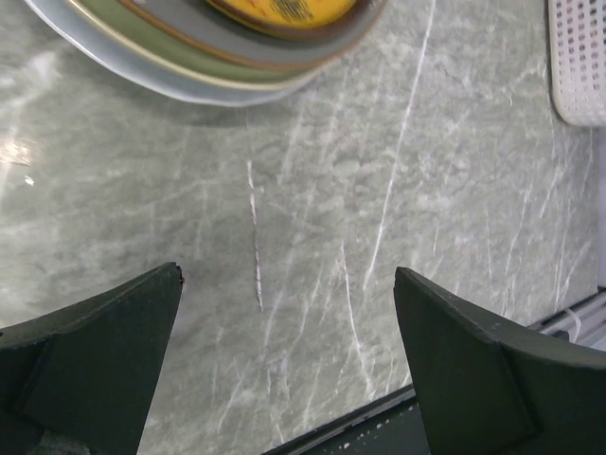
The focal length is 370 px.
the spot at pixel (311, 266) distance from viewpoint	29 centimetres
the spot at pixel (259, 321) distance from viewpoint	26 centimetres
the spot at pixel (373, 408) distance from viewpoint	33 centimetres
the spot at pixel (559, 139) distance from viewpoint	50 centimetres
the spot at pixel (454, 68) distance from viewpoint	37 centimetres
